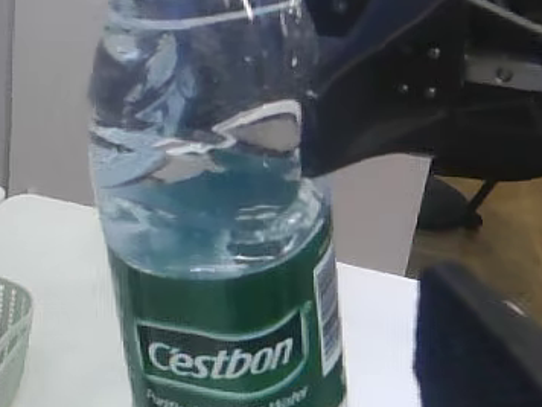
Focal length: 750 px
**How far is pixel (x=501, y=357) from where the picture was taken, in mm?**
96 millimeters

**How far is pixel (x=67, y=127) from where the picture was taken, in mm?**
1990 millimeters

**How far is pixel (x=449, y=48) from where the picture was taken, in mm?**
197 millimeters

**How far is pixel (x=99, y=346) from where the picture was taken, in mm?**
676 millimeters

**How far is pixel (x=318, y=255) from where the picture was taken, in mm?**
164 millimeters

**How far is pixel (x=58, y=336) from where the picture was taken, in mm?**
681 millimeters

